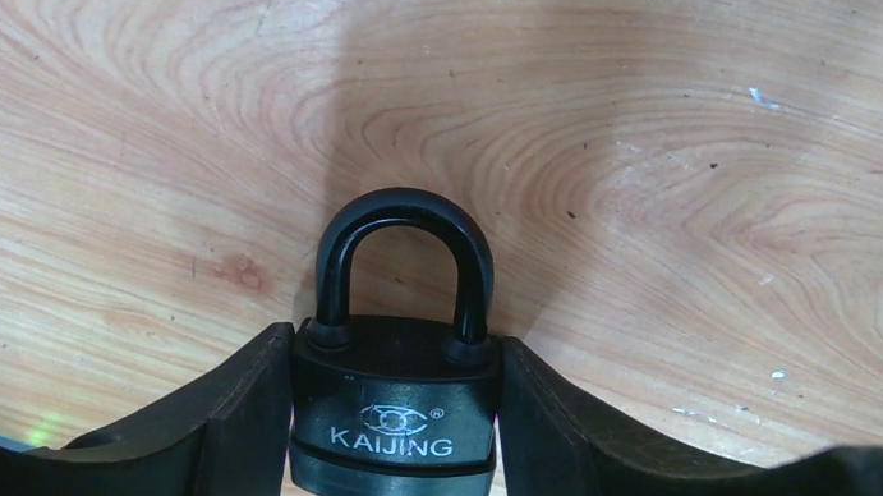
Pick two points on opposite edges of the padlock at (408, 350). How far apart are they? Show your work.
Real span ≈ 5.1 cm
Edges: (293, 347), (499, 353)
Span in pixels = √((499 - 293)² + (353 - 347)²) = 206 px
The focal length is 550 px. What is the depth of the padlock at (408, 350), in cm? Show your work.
Depth = focal length × real span / span in pixels = 550 × 5.1 / 206 = 13.6 cm
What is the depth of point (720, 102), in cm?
11.0
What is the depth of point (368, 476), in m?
0.136
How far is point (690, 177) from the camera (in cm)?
11.8
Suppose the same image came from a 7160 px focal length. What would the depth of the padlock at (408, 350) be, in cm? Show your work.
Depth = focal length × real span / span in pixels = 7160 × 5.1 / 206 = 177.3 cm
